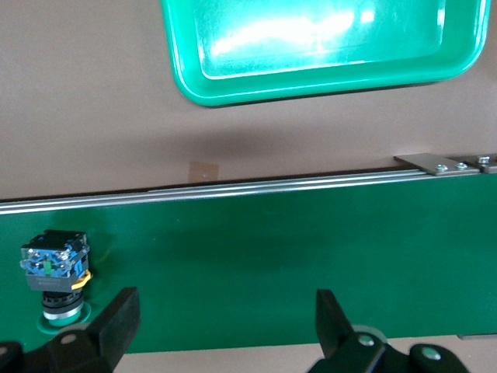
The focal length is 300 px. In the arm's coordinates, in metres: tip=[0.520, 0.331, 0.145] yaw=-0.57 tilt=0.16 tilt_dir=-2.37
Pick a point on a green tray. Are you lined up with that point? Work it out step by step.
Green tray: at (238, 50)
Where the gripper would land: (239, 235)
Error right in the image ≈ -0.003 m
Error up in the image ≈ 0.147 m
Image right, in the arm's axes = (cos(yaw), sin(yaw)) = (cos(-0.57), sin(-0.57)) = (0.842, -0.540)
Image up, in the arm's axes = (-sin(yaw), cos(yaw)) = (0.540, 0.842)
Move = error right × image right + error up × image up = -0.003 × (0.842, -0.540) + 0.147 × (0.540, 0.842) = (0.077, 0.125) m
New position = tip + move = (0.520, 0.331) + (0.077, 0.125) = (0.597, 0.456) m
Distance to move = √(0.077² + 0.125²) = 0.147 m
Lined up (within 0.02 m)? 0.147 ≥ 0.02, so no
